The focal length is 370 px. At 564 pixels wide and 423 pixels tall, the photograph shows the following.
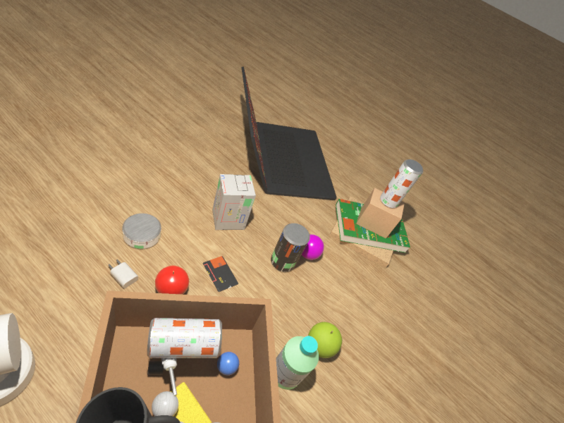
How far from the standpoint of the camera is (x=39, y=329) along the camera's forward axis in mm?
694

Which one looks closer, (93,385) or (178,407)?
(93,385)

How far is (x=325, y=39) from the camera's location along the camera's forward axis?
2.00 meters

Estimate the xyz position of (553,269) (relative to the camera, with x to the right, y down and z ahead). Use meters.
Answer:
(0.911, 0.195, 1.246)

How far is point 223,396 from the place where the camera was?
27.74 inches

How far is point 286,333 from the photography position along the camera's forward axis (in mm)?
828

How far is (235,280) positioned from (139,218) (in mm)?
269

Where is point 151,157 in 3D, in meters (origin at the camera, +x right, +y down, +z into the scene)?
(-0.375, -0.155, 1.066)

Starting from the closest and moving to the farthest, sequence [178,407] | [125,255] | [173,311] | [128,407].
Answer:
[128,407], [178,407], [173,311], [125,255]

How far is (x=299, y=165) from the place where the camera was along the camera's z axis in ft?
3.98

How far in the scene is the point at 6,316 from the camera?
56.5cm

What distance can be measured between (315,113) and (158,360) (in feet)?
3.55

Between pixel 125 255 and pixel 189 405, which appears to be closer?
pixel 189 405

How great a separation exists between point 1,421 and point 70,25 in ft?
4.47

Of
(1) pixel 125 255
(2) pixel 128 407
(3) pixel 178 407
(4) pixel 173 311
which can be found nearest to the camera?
(2) pixel 128 407

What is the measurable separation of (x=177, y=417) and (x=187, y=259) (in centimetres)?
34.7

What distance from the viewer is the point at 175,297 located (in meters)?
0.68

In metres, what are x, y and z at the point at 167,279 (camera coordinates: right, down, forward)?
(-0.236, 0.140, 0.765)

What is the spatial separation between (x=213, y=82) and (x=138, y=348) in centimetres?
102.8

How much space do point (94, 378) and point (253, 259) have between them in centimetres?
44.7

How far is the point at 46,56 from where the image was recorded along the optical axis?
4.066ft

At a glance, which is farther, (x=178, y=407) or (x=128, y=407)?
(x=178, y=407)

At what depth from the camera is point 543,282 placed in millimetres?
1189
